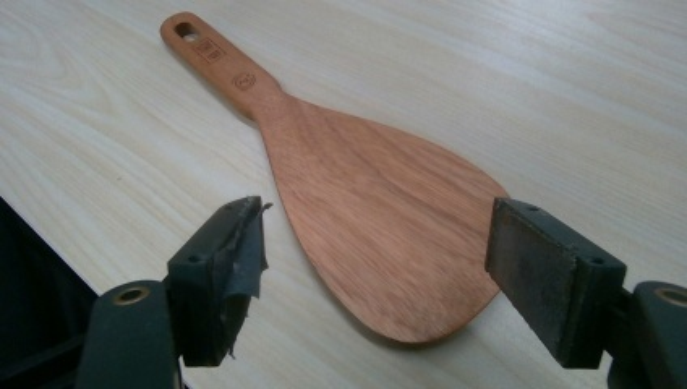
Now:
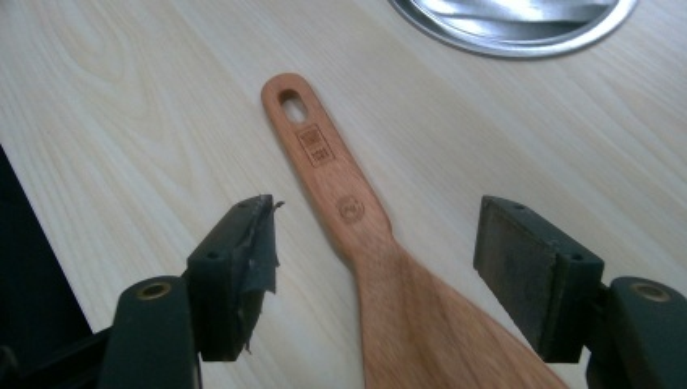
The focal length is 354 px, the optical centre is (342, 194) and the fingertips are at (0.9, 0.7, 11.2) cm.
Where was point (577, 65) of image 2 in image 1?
out of view
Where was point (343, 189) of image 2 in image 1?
[236, 70]
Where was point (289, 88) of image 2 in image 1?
[181, 22]
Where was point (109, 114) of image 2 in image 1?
[31, 81]
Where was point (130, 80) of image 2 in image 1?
[45, 54]
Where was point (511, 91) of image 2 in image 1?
out of view
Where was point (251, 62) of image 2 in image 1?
[150, 18]
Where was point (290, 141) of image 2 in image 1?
[188, 53]
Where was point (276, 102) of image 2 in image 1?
[173, 33]
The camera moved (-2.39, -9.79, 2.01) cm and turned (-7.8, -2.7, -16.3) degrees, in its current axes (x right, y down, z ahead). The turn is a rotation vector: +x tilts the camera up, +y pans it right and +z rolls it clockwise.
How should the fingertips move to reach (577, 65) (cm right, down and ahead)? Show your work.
Same point in image 1: out of view, so can't triangulate
Estimated depth ≈ 17.7 cm
Right of the camera ≈ 11.9 cm
Down from the camera ≈ -6.5 cm
From the fingertips = (right, down, depth) - fingertips = (11.9, -6.5, 17.7) - (0.9, 0.7, 11.2) = (11.0, -7.2, 6.5) cm
If I closed now, would that point be between the fingertips? no
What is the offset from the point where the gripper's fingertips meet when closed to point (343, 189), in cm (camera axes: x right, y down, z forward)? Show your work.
Same point in image 1: (236, 70)
Lens distortion: small
Corrected for the turn = (236, 70) rotated by (7.8, 2.7, 16.3) degrees = (295, -9)
Parallax in y = -9 - 189 = -198 px
Pixels from centre = -9 - 194 = -203 px
Depth = (focal length × move down - pixels from centre × move ahead) / parallax = (354 × (-9.79) - (-203) × 2.01) / (-198) = (-3465.66 - (-408.03)) / (-198) = -3057.63 / (-198) = 15.4 cm
Right of the camera = (x - centre x) × depth / focal length = (343 - 342) × 15.4 / 354 = 0.0 cm
Down from the camera = (y - centre y) × depth / focal length = (189 - 194) × 15.4 / 354 = -0.2 cm
From the fingertips = (right, down, depth) - fingertips = (0.0, -0.2, 15.4) - (0.9, 0.7, 11.2) = (-0.9, -0.9, 4.2) cm
If I closed now, would that point be between the fingertips? no
